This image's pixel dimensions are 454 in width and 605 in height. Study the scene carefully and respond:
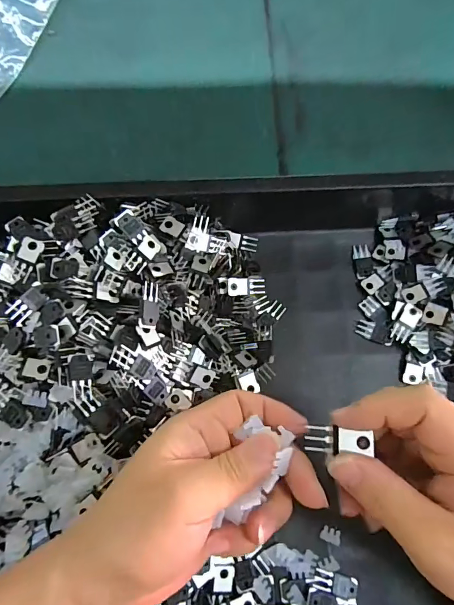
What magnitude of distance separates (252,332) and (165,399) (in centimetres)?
9.8

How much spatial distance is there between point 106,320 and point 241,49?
37.4 cm

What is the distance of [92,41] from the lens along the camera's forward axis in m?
0.462

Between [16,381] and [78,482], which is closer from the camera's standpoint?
[78,482]

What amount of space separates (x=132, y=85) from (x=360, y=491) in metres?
0.469

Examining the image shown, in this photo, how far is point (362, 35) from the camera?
47.5cm

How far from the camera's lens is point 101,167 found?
16.08 inches

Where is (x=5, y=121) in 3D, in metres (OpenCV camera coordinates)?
(-0.236, -0.194, 0.419)

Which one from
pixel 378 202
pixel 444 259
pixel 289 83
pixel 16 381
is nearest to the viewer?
pixel 16 381

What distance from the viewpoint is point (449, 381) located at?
34.5cm

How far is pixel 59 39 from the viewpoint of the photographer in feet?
1.490

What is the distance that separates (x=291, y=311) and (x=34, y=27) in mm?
434

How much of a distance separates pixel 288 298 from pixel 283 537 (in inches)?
7.93

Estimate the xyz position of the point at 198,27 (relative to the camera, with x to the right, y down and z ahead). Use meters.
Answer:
(-0.035, -0.335, 0.479)

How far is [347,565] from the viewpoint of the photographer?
1.018 ft

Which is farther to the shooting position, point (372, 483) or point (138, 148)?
point (138, 148)

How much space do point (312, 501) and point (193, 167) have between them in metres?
0.330

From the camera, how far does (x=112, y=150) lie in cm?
41.8

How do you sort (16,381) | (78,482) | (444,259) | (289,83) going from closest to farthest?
(78,482), (16,381), (444,259), (289,83)

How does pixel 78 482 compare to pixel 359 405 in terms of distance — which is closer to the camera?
pixel 359 405

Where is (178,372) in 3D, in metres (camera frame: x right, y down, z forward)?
(-0.038, 0.054, 0.301)

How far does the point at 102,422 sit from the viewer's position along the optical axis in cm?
27.2

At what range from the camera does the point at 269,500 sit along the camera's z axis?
21.0 centimetres
